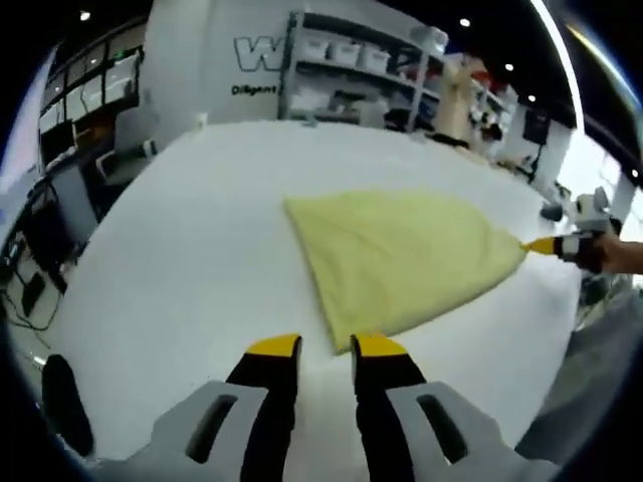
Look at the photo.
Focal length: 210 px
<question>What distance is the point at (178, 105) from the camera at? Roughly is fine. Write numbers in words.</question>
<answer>One hundred fifty centimetres.</answer>
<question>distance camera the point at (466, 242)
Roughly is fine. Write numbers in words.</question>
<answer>Twenty-eight centimetres.</answer>
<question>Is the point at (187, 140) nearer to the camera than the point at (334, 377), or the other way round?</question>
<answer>The point at (334, 377).</answer>
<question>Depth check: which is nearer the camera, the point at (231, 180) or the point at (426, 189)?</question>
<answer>The point at (231, 180).</answer>
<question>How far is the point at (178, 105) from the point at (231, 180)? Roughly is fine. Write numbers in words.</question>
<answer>Two hundred twenty-four centimetres.</answer>
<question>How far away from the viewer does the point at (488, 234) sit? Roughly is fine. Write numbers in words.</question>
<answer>Thirty-one centimetres.</answer>
